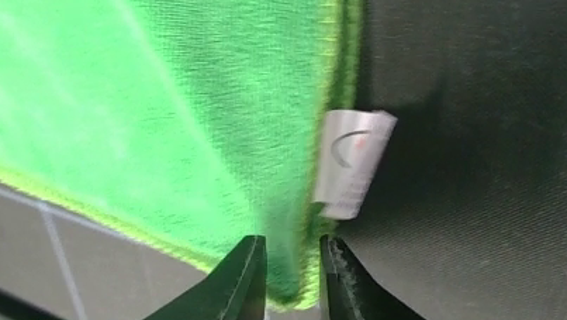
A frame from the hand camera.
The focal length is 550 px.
Operator: Any idea how wide the small white label at (352, 164) is, in cm? Digits only.
Robot: 1.5
Operator: how far away is the small white label at (352, 164) from the camera in this shot
I need it in cm. Digits only.
Robot: 13.4
